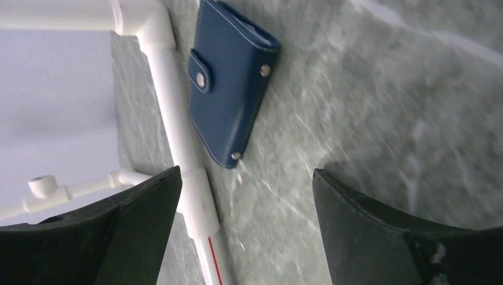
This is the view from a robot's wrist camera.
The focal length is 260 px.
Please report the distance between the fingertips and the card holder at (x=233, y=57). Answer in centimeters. Distance from the claw tips to the card holder at (x=233, y=57) is estimated at 7 centimeters.
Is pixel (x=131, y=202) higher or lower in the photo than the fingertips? Pixel (x=131, y=202) is lower in the photo.
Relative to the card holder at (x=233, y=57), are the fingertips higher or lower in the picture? The fingertips are lower in the picture.
